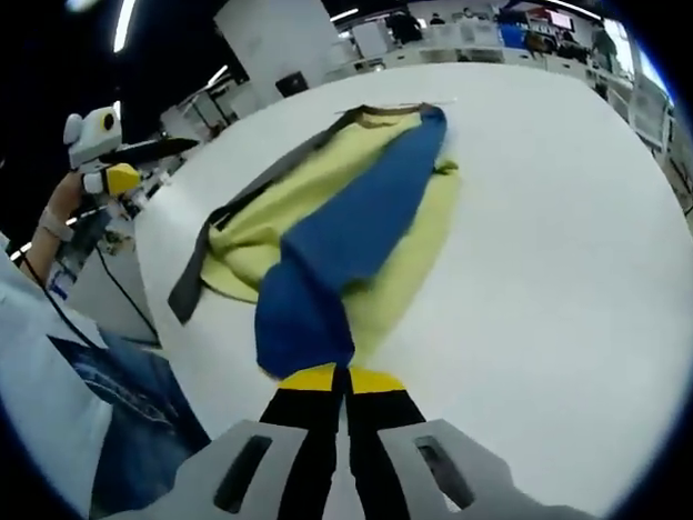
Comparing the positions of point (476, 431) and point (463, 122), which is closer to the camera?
point (476, 431)

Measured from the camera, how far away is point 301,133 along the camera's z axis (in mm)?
478

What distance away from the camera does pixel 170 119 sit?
4.03m

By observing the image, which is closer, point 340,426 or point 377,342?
point 340,426

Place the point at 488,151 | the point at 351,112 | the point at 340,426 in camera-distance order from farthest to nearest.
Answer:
1. the point at 351,112
2. the point at 488,151
3. the point at 340,426

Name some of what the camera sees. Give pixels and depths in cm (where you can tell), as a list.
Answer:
- white table [546,218]
- garment [335,235]: 18.5 cm

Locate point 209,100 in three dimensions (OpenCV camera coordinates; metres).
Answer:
(-3.806, -4.485, 4.610)

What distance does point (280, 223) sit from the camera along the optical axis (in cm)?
23.2

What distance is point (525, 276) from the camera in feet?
0.41

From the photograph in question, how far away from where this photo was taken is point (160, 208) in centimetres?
77.2

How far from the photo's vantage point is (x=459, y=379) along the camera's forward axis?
0.351ft

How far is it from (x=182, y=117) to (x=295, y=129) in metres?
6.72

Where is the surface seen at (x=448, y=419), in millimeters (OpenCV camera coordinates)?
(55, 85, 95)

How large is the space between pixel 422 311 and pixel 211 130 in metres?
7.49

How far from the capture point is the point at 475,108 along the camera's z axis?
29.1cm

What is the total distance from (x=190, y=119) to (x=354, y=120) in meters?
7.14

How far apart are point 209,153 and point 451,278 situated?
130.7cm

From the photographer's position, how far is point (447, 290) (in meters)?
0.14
